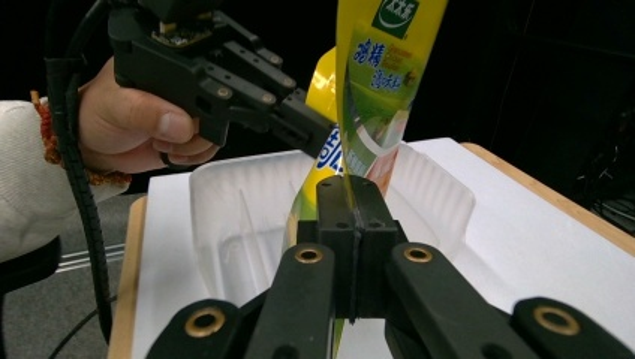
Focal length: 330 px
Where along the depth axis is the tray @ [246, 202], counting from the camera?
35.0 cm
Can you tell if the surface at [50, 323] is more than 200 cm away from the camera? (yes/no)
no
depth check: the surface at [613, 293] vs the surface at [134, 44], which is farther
the surface at [613, 293]
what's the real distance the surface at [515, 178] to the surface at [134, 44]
55.3 cm
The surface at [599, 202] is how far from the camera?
156.8 cm
